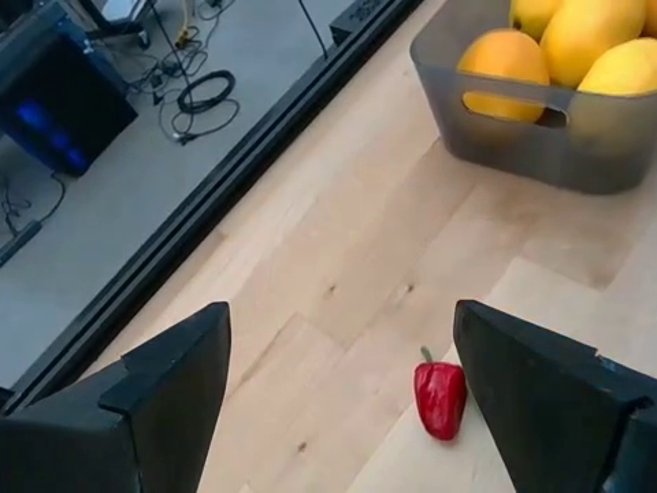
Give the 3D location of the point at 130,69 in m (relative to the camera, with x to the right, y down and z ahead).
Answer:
(-1.116, -1.000, 2.434)

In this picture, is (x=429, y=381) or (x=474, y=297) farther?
(x=474, y=297)

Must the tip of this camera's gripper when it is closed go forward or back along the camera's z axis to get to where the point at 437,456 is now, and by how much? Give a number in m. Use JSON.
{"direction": "forward", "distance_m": 0.113}

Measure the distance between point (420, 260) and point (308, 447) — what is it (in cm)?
13.0

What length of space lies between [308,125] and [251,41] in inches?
79.64

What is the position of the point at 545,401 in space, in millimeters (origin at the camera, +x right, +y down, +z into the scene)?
(35, 26, 74)

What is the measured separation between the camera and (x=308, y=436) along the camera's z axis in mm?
249

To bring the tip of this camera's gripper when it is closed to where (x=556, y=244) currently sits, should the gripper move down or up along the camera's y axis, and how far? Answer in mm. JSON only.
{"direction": "up", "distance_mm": 21}

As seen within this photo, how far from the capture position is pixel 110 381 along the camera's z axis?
0.06m

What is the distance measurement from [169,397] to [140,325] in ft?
0.96

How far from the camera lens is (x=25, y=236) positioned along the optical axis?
1.95m

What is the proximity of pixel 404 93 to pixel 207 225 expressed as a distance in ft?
0.64

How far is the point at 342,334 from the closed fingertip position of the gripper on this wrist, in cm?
16.9

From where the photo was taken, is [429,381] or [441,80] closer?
[429,381]

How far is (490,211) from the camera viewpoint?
0.941ft

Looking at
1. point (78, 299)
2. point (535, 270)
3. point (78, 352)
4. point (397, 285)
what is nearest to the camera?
point (535, 270)

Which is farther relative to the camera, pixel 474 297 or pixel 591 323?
pixel 474 297

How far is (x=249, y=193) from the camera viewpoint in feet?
1.22

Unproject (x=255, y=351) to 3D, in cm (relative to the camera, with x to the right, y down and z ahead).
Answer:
(-4.8, 6.9, 28.9)

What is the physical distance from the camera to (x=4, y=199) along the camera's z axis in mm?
2205

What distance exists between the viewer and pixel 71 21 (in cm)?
195.0

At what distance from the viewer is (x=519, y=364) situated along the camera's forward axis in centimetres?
8.1

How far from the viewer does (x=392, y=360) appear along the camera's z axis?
0.26 meters

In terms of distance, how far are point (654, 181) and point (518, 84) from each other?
0.11 metres

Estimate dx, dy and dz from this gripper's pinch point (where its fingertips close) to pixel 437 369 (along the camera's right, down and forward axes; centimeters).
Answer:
(5.0, 4.0, 11.2)

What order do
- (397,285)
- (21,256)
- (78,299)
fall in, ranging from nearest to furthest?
1. (397,285)
2. (78,299)
3. (21,256)

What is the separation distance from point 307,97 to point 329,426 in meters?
0.27
